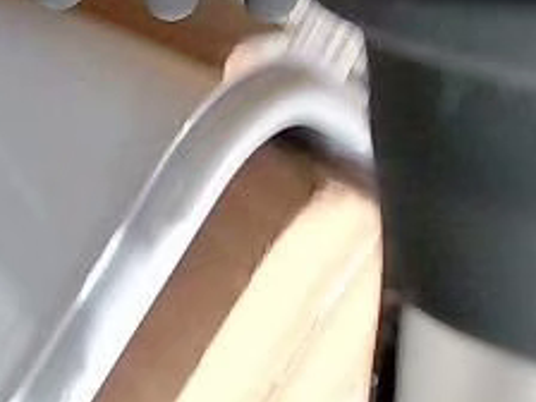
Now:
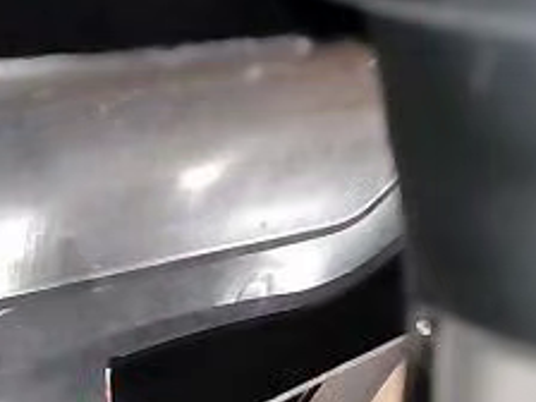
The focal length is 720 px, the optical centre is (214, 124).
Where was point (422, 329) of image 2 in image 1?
on the gripper
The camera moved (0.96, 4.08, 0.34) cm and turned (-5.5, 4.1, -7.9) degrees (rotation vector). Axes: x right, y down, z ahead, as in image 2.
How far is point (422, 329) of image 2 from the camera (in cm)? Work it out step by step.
Match in image 1: it moves with the camera, so can't triangulate
Depth by eye ≈ 8.6 cm
